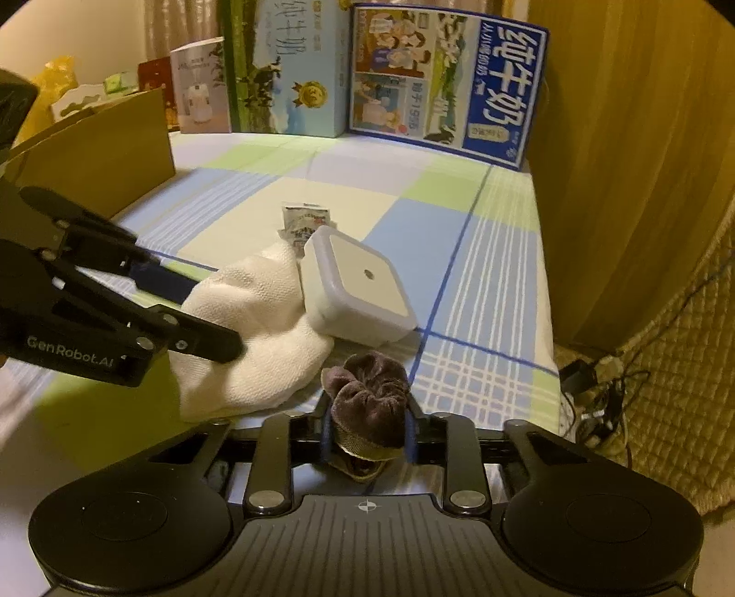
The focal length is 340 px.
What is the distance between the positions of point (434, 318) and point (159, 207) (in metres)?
0.327

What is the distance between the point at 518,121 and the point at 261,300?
0.431 meters

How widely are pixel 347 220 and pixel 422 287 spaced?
108 mm

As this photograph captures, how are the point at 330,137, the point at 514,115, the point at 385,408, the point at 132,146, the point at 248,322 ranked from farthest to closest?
the point at 330,137 > the point at 514,115 > the point at 132,146 > the point at 248,322 > the point at 385,408

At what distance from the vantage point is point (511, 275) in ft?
0.865

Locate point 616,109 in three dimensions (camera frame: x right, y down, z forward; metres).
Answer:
(0.412, -0.344, 0.377)

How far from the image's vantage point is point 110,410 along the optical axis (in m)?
0.158

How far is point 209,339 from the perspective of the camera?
0.149 meters

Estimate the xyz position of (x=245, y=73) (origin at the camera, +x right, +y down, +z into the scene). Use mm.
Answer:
(-197, -397, 430)

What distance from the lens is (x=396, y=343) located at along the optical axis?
210mm

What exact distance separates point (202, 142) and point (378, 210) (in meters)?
0.396

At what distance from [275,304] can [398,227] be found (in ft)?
0.548

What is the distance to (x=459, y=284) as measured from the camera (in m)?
0.251

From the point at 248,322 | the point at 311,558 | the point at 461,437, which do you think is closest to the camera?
the point at 311,558

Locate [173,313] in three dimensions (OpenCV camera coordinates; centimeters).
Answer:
(-8.6, -0.2, 13.6)

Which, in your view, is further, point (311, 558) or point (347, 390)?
point (347, 390)

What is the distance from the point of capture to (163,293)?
6.72 inches

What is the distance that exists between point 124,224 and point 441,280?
0.341m

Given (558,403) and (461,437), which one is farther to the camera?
(558,403)

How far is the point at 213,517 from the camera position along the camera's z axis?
0.160 ft

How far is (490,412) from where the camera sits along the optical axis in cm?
17.7

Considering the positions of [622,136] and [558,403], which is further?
[622,136]

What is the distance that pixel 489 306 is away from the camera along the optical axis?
0.236 meters
